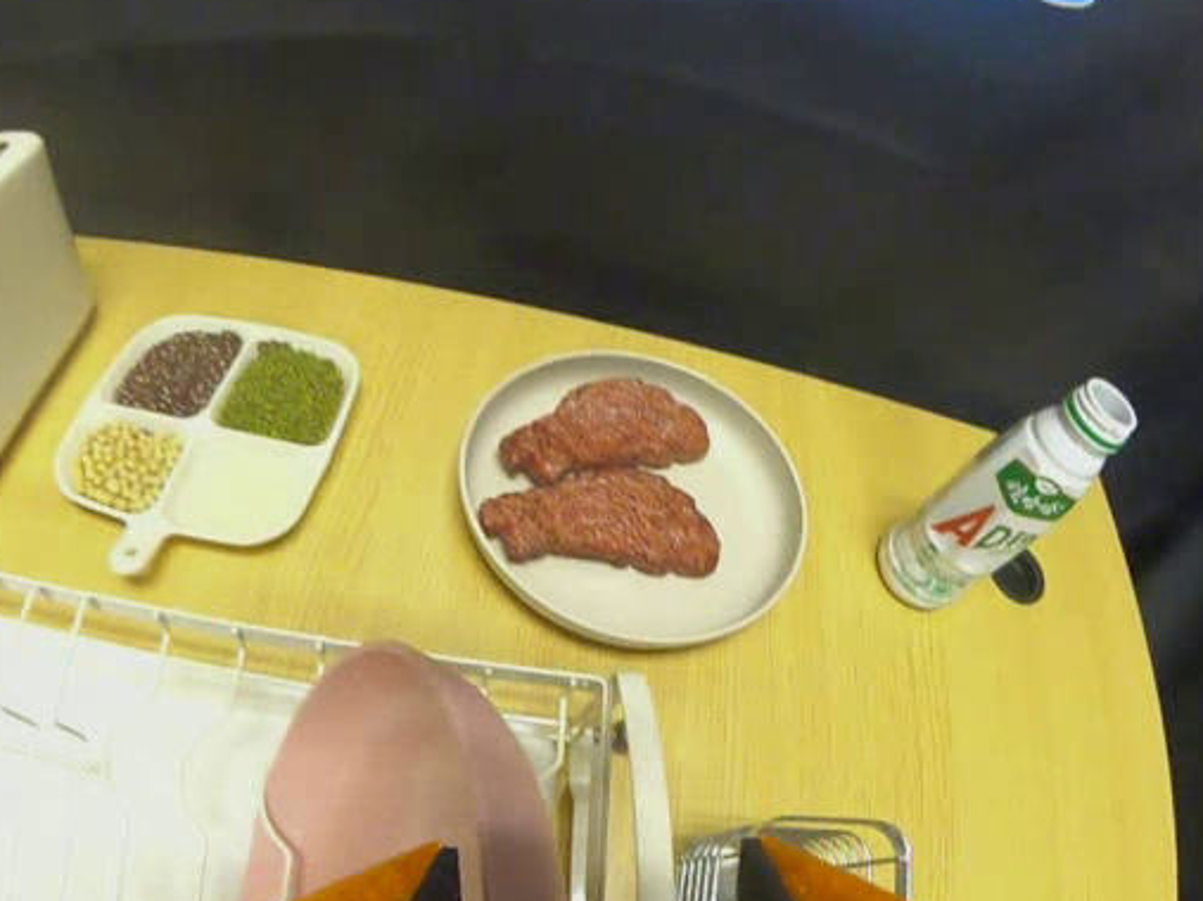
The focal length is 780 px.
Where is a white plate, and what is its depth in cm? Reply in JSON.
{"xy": [648, 612], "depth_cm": 38.9}
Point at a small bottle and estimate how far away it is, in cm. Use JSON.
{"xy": [1028, 475], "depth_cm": 33.9}
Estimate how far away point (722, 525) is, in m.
0.43
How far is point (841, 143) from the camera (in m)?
0.39
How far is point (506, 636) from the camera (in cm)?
37.0
